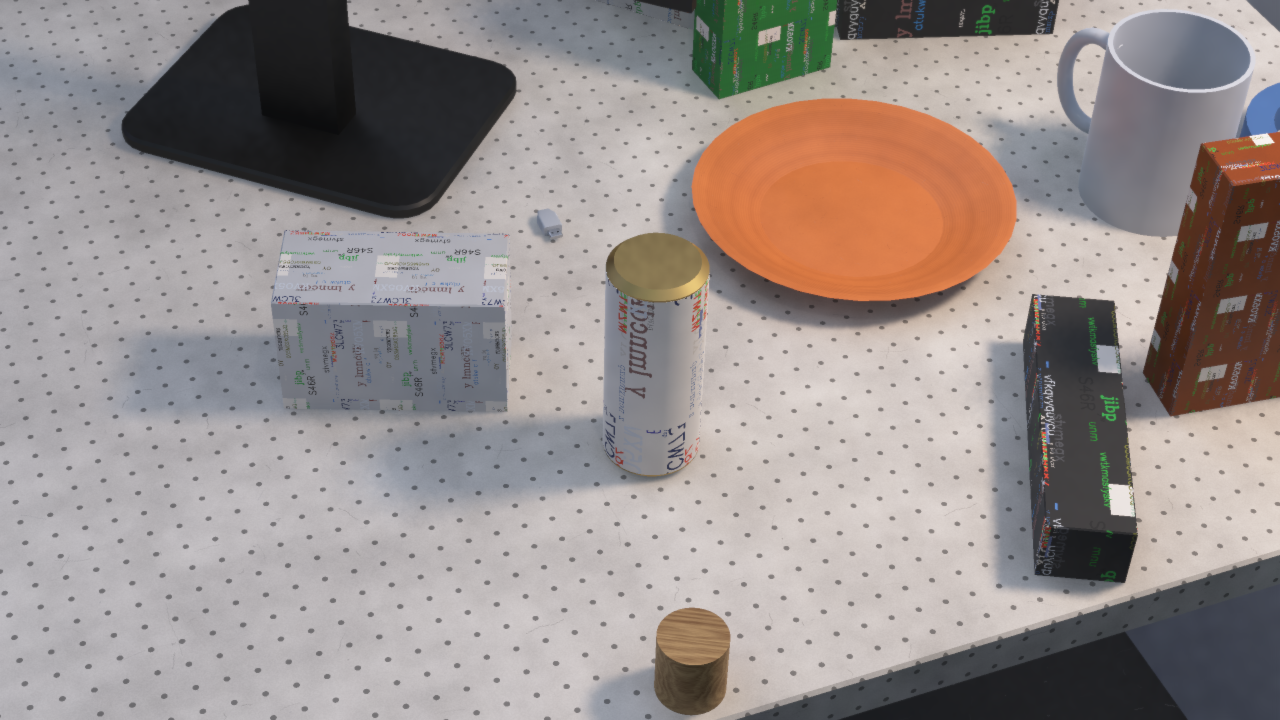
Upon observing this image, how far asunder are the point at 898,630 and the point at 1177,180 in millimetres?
376

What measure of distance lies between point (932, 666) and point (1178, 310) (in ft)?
0.83

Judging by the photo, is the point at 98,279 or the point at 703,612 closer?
the point at 703,612

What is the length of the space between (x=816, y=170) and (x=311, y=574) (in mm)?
444

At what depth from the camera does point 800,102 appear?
4.490 feet

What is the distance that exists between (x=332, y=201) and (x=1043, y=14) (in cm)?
51.1

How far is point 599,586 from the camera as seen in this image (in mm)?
1092

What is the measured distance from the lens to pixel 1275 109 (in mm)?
1373

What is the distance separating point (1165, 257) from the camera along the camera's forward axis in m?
1.30

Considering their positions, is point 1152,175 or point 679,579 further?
point 1152,175

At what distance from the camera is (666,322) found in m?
1.07

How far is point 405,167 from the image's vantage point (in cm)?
132.9

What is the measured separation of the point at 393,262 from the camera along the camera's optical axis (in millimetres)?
1154

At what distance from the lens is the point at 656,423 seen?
1.12m

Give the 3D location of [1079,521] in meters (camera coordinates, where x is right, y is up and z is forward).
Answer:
(0.224, -0.082, 1.081)

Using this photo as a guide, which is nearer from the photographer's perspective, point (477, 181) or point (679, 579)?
point (679, 579)

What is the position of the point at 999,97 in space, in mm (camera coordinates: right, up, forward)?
(240, 176, 1416)
